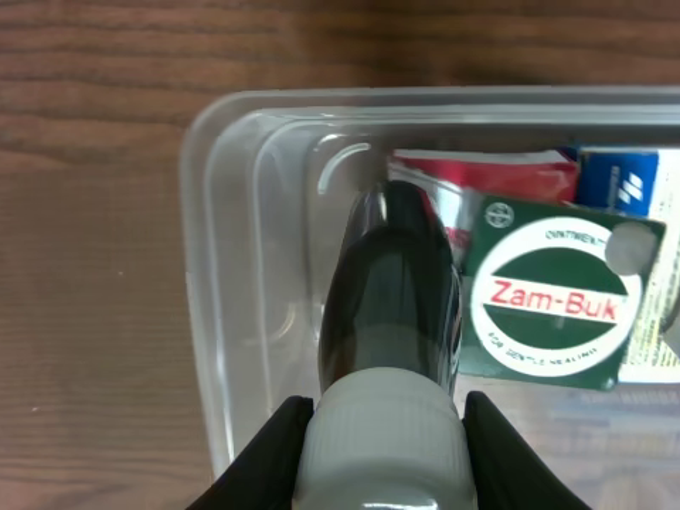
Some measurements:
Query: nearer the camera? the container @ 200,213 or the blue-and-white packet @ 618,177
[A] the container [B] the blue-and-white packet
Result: [B]
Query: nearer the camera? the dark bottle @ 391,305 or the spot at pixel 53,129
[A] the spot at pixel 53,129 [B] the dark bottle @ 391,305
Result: [B]
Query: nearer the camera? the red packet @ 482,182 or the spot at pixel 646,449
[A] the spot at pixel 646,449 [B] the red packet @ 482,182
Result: [B]
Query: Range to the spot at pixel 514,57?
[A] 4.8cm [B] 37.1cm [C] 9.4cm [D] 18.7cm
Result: [D]
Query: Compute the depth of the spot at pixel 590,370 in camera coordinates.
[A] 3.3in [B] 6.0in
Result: [B]
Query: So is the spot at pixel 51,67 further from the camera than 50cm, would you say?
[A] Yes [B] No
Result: [B]
